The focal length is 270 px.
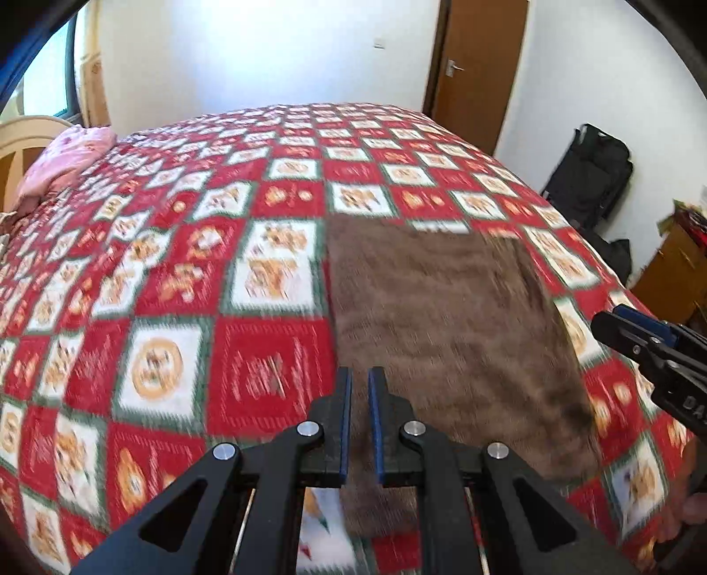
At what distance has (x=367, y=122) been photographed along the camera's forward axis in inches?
26.38

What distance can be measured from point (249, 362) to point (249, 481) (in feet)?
0.405

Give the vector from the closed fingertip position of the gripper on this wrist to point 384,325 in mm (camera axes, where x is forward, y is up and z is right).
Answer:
(46, 21, 21)

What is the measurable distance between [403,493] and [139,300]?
0.255m

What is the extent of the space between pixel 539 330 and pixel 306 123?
2.350 ft

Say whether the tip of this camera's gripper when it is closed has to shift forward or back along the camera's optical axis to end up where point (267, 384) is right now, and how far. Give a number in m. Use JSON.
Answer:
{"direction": "forward", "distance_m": 0.037}

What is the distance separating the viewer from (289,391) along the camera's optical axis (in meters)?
0.166

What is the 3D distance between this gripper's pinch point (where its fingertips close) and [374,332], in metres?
0.047

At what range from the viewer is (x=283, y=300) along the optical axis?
0.216m

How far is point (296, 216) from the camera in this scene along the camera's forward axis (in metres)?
0.302

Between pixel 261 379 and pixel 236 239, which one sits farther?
pixel 236 239

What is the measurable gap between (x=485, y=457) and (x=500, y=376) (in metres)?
0.114

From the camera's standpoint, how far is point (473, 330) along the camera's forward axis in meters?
0.181

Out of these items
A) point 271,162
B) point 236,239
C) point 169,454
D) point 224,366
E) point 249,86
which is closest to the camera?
point 169,454

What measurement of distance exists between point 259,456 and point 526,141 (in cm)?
259.1

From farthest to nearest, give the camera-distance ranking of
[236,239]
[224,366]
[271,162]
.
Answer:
[271,162] > [236,239] > [224,366]

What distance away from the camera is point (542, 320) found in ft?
0.619

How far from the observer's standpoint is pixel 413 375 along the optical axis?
6.00 inches

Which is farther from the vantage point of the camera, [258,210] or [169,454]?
[258,210]

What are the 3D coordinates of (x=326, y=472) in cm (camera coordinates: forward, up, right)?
(6.3, -4.4, -0.7)

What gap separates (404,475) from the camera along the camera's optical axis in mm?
63

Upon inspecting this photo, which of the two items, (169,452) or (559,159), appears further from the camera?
(559,159)

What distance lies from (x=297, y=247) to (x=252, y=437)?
0.181 meters

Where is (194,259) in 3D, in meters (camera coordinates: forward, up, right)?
(0.239, 0.044, -0.155)

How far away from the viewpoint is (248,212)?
11.86 inches

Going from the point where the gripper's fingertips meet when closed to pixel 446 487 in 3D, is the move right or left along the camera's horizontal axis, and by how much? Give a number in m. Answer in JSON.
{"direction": "right", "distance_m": 0.023}

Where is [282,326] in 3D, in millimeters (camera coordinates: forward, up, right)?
(199, -17, -51)
